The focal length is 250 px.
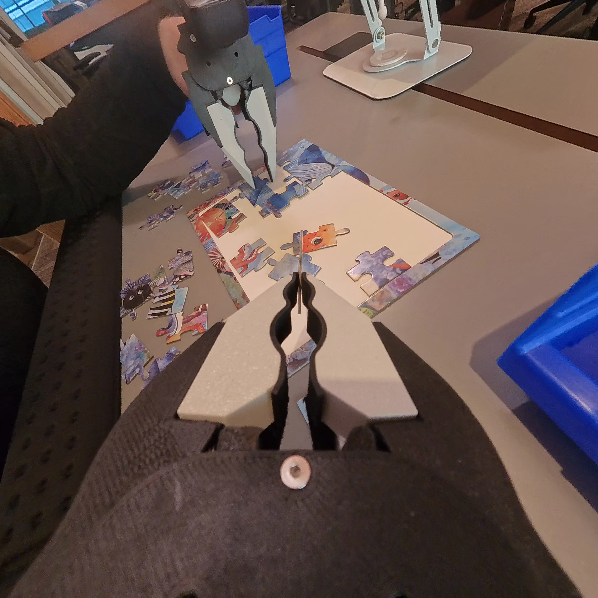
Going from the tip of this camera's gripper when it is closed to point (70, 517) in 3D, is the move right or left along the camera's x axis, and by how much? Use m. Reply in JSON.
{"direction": "left", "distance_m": 0.044}

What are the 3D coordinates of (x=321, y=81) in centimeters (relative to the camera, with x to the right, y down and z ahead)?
(4.5, -42.3, 48.8)

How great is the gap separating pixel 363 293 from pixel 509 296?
10.7cm

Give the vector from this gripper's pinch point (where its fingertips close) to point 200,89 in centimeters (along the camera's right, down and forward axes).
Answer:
(-10.6, -20.9, 11.6)

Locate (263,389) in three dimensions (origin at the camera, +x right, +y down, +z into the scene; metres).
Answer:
(-0.010, 0.025, 0.070)

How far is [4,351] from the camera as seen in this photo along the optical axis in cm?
27.9

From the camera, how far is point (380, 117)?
0.365 m

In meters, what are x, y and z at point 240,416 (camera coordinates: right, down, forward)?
(-0.015, 0.030, 0.064)

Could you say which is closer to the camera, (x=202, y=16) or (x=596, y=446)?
(x=596, y=446)

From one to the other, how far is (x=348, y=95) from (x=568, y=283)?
1.416ft

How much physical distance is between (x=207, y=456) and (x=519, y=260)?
25.2cm

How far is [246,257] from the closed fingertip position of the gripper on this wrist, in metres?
0.155

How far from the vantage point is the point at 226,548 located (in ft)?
0.132

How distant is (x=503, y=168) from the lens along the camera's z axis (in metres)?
0.251

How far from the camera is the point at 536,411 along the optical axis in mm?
150

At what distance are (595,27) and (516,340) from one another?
218.4cm

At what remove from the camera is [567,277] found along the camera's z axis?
0.600 ft

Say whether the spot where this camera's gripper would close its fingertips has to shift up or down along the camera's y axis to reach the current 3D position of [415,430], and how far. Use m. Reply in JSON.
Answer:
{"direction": "down", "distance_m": 0.047}

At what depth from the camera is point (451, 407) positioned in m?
0.066

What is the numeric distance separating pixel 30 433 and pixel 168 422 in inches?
10.80

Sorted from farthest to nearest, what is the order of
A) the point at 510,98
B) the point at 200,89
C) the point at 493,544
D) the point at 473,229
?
the point at 510,98
the point at 200,89
the point at 473,229
the point at 493,544

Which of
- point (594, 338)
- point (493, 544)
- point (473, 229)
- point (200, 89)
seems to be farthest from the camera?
point (200, 89)

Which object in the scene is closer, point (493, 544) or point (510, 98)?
point (493, 544)

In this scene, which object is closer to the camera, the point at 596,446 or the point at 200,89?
the point at 596,446

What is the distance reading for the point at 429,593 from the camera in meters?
0.037

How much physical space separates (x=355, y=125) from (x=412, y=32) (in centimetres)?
30.9

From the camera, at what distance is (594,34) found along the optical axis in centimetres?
123.2
